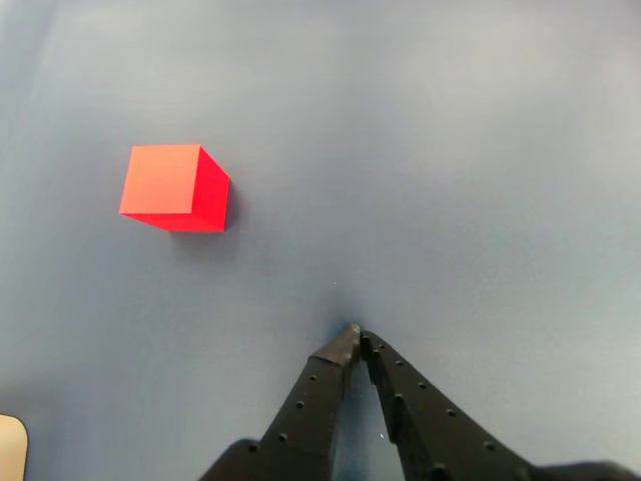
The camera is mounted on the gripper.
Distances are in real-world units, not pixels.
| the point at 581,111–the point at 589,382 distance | 16.1 cm |
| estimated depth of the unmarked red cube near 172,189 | 12.2 cm |
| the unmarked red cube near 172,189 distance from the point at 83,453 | 15.5 cm |
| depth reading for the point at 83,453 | 13.3 cm |
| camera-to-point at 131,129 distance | 17.1 cm |
